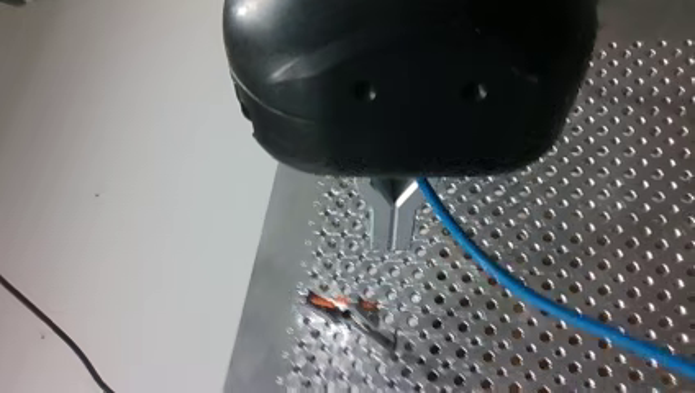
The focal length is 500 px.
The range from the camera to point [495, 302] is 39cm.
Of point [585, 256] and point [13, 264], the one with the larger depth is point [13, 264].
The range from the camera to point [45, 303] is 52cm.
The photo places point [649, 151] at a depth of 41cm.
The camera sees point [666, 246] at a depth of 38cm.
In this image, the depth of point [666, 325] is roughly 36cm.
